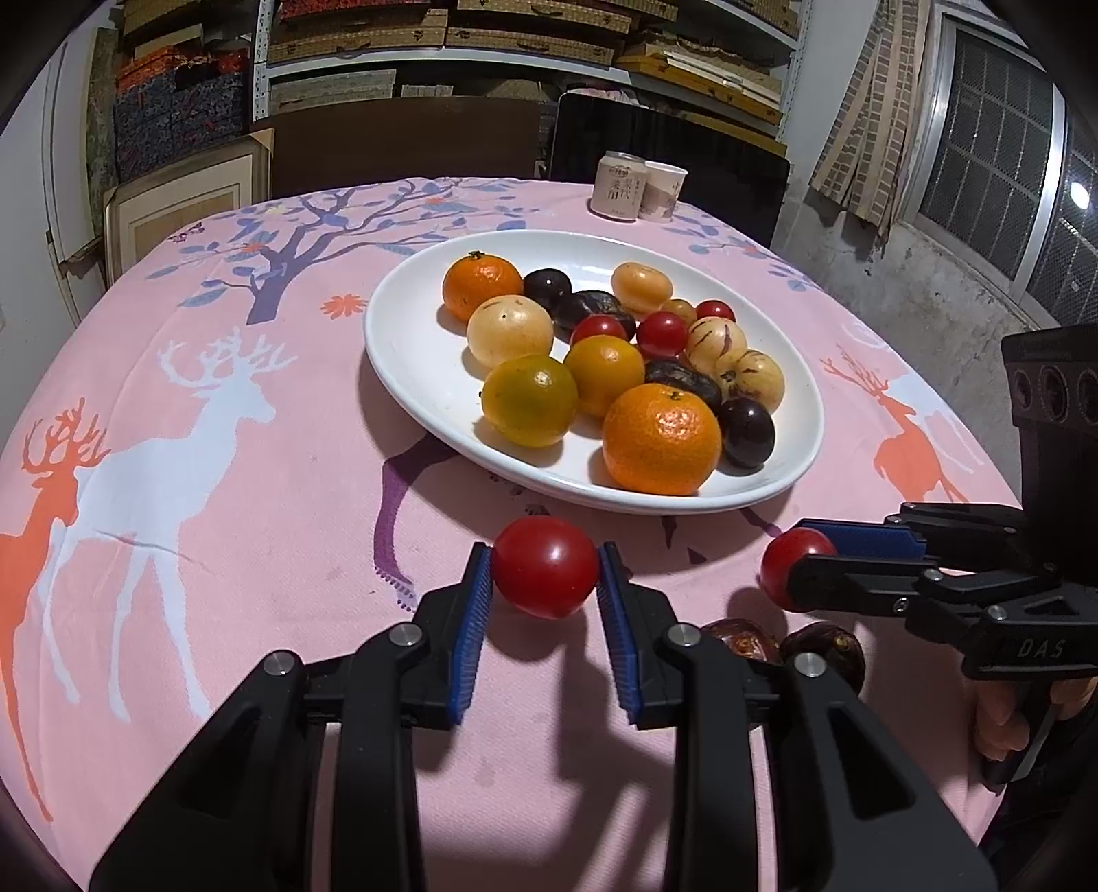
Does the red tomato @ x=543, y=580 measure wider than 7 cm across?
no

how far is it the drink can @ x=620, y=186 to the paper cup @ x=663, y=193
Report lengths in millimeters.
About 75 mm, straight-line.

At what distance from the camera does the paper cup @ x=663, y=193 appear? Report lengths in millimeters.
It's about 482 mm away.

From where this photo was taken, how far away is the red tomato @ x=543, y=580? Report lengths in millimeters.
Approximately 106 mm.

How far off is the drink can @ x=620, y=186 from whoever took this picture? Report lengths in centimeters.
Its depth is about 45.3 cm.

